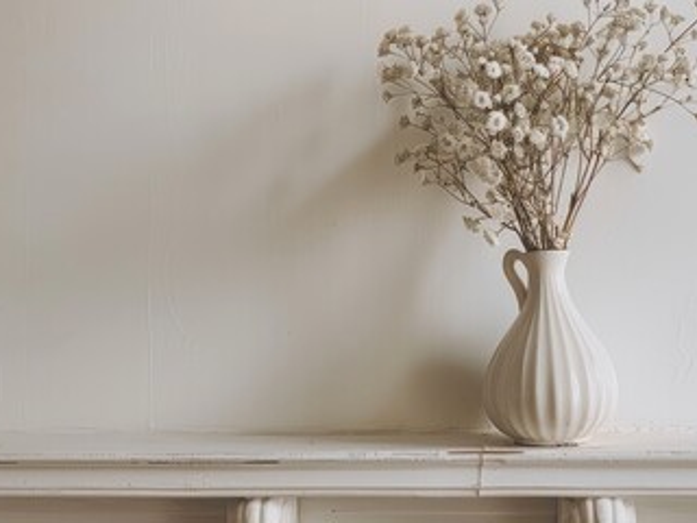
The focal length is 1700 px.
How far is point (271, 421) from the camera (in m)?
1.889
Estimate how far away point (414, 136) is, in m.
1.884
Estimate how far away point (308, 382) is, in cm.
188.8
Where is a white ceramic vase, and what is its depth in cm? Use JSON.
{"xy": [547, 360], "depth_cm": 173.7}
